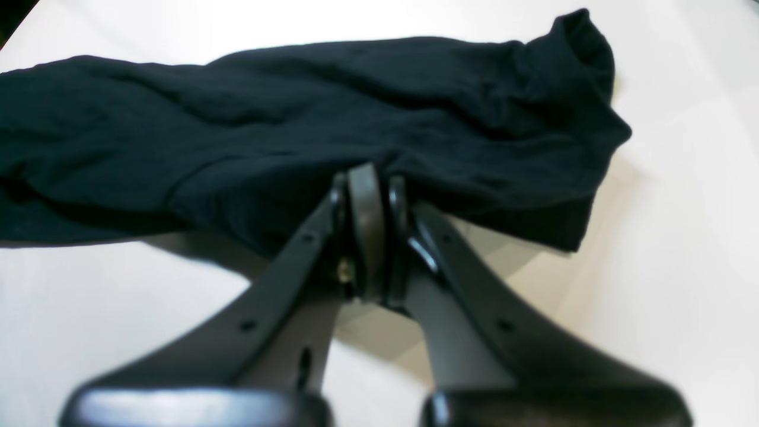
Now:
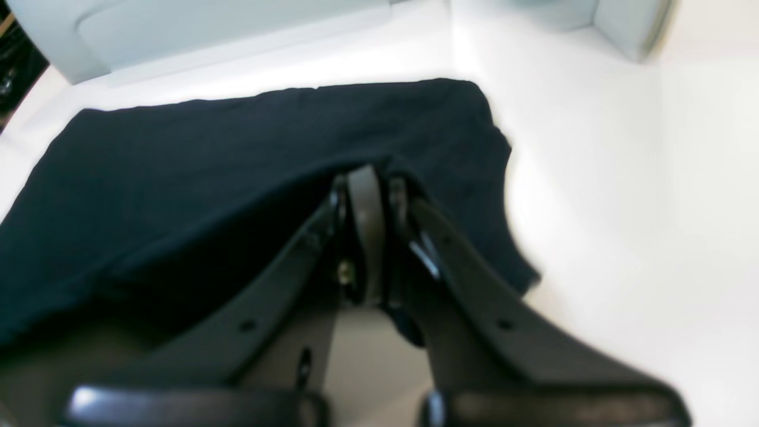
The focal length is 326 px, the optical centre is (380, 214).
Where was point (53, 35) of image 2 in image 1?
out of view
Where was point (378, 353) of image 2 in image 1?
hidden
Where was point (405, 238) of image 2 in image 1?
on the gripper
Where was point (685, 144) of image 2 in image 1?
out of view
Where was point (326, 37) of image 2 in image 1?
out of view
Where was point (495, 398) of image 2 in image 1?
on the gripper
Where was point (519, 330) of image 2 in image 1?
on the gripper
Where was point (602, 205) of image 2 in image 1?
out of view
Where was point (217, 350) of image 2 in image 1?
on the gripper
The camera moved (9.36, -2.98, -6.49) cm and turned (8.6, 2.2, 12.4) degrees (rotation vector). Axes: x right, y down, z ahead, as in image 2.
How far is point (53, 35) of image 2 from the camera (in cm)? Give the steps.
In image 1: out of view, so can't triangulate
Depth ≈ 56.0 cm
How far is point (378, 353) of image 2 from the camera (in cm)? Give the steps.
In image 1: hidden, so can't triangulate
Depth ≈ 24.0 cm
